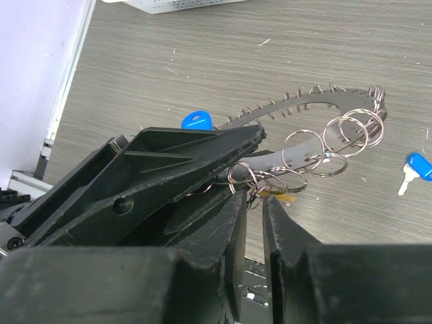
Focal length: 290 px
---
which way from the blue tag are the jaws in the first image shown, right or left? left
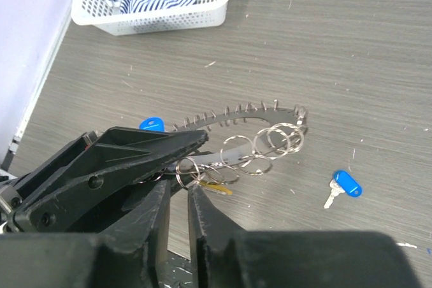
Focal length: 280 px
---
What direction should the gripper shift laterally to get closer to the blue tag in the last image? right
